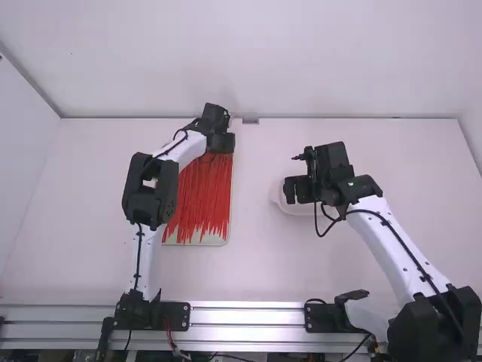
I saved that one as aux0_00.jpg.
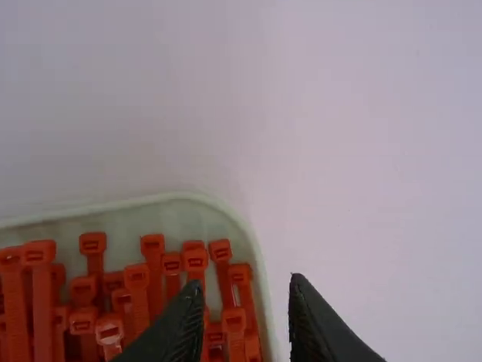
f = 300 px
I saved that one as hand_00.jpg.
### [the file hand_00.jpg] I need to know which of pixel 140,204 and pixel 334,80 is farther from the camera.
pixel 334,80

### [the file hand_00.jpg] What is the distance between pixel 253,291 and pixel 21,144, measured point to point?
11.6 centimeters or so.

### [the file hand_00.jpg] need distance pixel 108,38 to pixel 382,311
It comes to 18.7 centimeters.

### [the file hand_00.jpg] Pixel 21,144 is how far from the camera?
Close to 12.5 centimeters.

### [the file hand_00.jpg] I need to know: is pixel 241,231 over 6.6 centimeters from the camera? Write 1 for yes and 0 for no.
1

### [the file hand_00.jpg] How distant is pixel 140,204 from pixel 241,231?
They're about 4.5 centimeters apart.

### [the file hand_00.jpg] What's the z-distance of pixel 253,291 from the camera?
Estimated at 13.1 centimeters.

